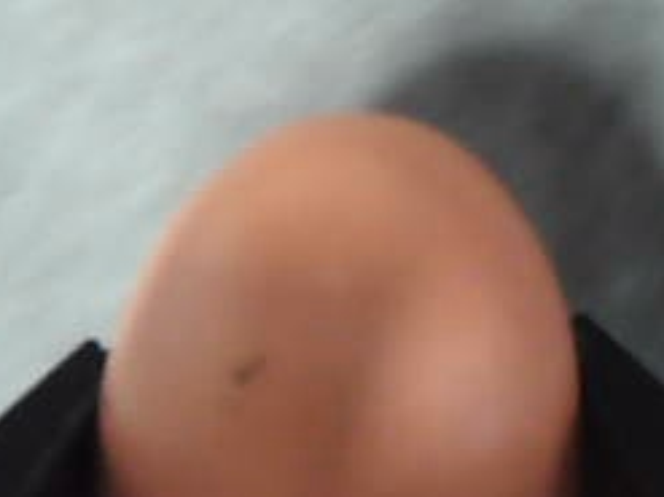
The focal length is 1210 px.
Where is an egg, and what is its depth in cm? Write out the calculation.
Pixel: (342, 380)
Opposite edges: (100, 420), (573, 420)
Span in the image = 573 − 100 = 473 px
Real span ≈ 3.8 cm
Depth = focal length × real span / span in the image = 1210 × 3.8 / 473 = 9.7 cm
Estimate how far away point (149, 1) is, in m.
0.15
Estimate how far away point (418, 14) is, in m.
0.14
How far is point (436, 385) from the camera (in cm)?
8.9
